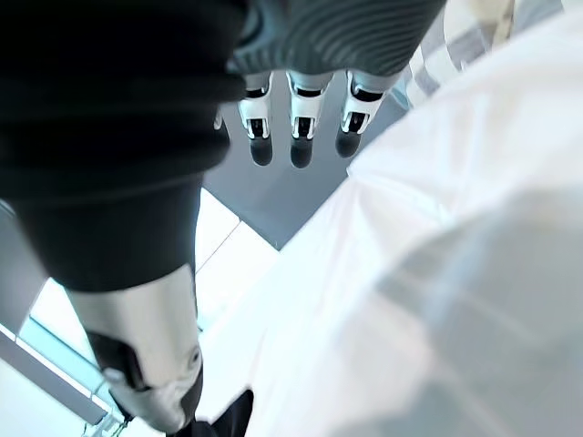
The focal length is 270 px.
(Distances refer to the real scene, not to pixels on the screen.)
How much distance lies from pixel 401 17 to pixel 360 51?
1.1 cm

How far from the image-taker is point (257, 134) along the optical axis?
0.560 feet

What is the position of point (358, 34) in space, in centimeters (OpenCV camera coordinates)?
(1.9, -4.9, 6.9)

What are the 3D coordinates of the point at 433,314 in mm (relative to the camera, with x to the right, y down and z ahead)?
(100, 58, 185)

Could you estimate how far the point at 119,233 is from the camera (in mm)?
57

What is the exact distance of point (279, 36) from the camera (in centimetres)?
6.5

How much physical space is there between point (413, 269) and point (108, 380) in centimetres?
21.4

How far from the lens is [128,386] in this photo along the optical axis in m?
0.080

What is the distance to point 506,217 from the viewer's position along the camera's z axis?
0.193m

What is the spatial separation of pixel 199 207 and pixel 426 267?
0.200m

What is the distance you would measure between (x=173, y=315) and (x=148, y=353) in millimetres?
13

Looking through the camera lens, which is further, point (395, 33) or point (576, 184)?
point (576, 184)

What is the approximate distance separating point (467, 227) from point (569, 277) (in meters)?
0.073

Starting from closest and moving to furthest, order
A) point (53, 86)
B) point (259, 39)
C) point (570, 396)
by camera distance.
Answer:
point (53, 86)
point (259, 39)
point (570, 396)

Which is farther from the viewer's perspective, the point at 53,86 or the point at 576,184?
the point at 576,184

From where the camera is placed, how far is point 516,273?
0.164 metres

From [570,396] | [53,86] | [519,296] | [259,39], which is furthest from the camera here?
[519,296]

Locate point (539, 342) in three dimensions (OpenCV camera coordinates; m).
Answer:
(0.128, 0.057, 0.135)

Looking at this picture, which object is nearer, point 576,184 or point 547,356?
point 547,356

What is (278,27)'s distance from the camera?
0.205 feet

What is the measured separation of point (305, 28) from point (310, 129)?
107 millimetres

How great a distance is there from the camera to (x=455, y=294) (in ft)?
0.598

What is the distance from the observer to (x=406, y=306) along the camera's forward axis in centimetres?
20.4
